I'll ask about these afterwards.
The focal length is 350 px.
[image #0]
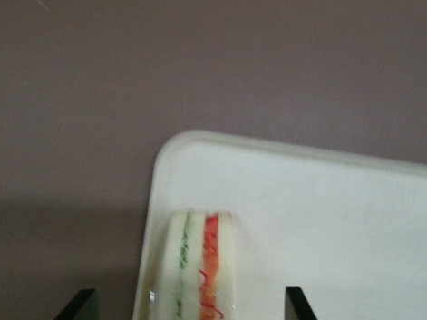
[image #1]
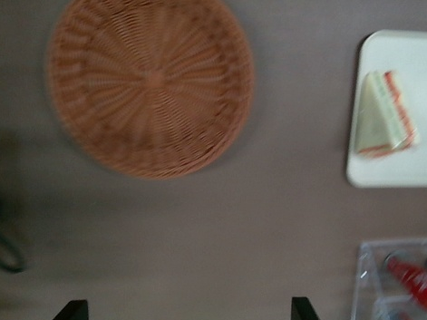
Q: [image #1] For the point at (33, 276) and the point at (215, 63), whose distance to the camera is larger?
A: The point at (33, 276).
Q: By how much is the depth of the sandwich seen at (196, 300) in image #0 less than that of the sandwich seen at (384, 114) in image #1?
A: 304 mm.
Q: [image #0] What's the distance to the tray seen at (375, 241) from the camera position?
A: Approx. 300 mm.
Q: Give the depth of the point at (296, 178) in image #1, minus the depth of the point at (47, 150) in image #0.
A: 326 mm.
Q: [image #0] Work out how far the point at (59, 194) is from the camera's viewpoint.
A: Approx. 289 mm.
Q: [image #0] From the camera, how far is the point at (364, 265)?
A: Approx. 298 mm.
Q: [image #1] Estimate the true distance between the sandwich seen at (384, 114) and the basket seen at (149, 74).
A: Approx. 374 mm.
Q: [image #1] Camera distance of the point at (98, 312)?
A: Approx. 674 mm.
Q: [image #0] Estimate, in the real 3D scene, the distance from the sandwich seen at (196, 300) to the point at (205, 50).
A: Approx. 200 mm.
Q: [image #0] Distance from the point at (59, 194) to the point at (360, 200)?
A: Approx. 253 mm.
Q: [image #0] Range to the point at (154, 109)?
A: Approx. 298 mm.
